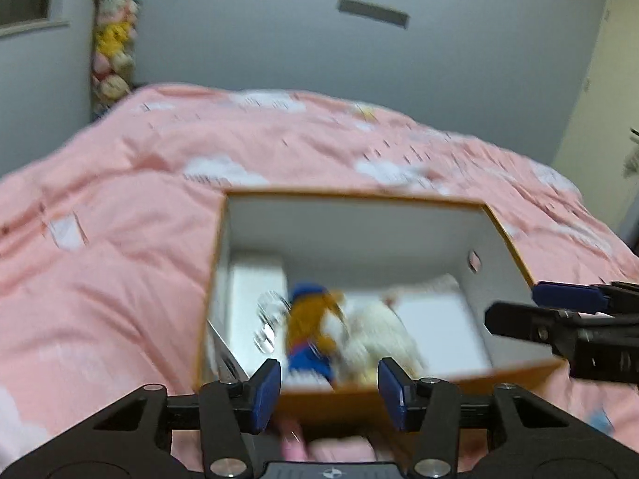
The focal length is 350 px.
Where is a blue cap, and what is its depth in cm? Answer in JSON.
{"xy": [300, 291], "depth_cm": 32.4}
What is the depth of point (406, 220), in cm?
38.2
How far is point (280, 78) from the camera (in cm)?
178.8
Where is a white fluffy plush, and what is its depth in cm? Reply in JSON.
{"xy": [377, 335], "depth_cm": 29.3}
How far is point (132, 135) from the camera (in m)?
0.478
